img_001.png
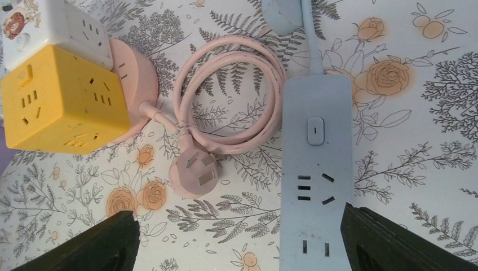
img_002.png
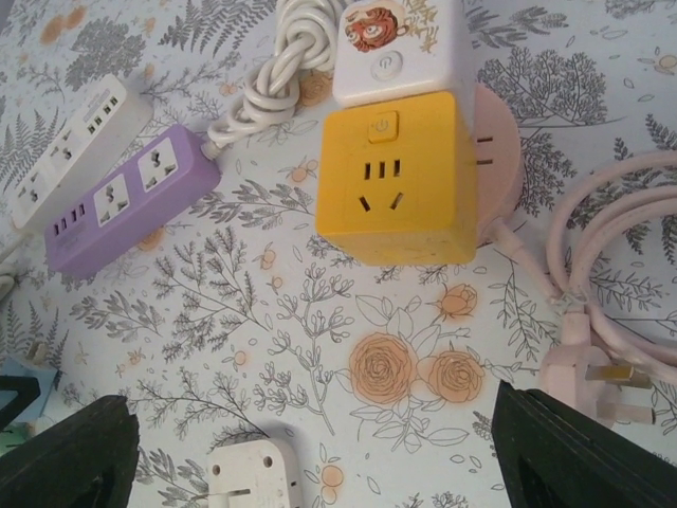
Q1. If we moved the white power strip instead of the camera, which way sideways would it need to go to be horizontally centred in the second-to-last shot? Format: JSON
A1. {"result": "left"}

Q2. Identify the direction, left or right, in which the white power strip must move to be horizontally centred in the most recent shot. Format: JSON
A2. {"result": "right"}

